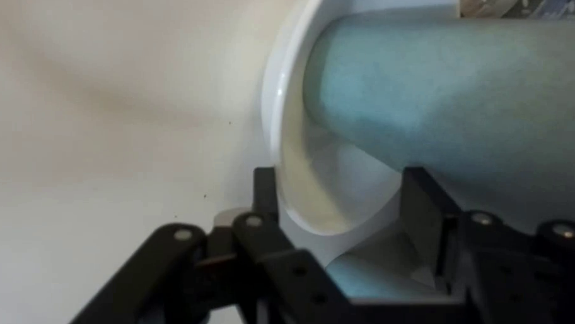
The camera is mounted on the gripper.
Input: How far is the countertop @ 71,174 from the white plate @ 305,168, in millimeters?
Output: 114
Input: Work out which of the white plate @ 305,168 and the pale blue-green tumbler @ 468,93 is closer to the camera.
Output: pale blue-green tumbler
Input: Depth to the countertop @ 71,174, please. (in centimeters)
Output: 14.4
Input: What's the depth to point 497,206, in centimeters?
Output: 15.4
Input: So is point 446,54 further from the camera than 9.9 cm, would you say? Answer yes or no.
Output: yes
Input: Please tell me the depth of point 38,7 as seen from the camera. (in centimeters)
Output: 12.0
